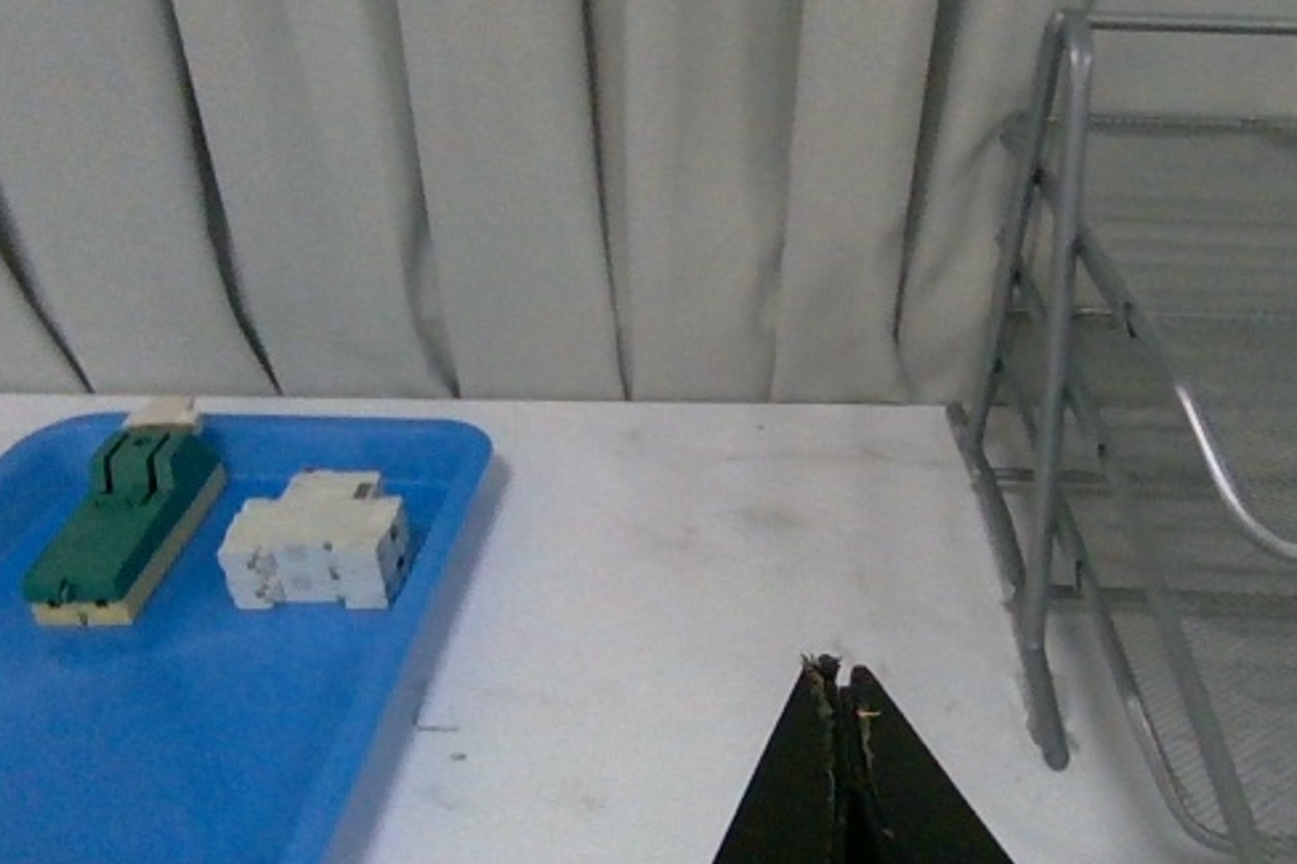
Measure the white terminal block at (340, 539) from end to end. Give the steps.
Actual size ≈ 8.5 cm
Edge pixels: (224, 539), (410, 539)
Size in pixels = 410 - 224 = 186 px
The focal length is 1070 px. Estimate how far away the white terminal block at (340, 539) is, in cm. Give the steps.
Distance = focal length * actual size / size in pixels = 1070 * 8.5 / 186 = 48.9 cm
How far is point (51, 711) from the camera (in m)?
0.46
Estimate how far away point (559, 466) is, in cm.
62.5
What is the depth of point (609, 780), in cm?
42.9
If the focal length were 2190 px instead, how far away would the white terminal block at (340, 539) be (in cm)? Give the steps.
Distance = focal length * actual size / size in pixels = 2190 * 8.5 / 186 = 100.1 cm
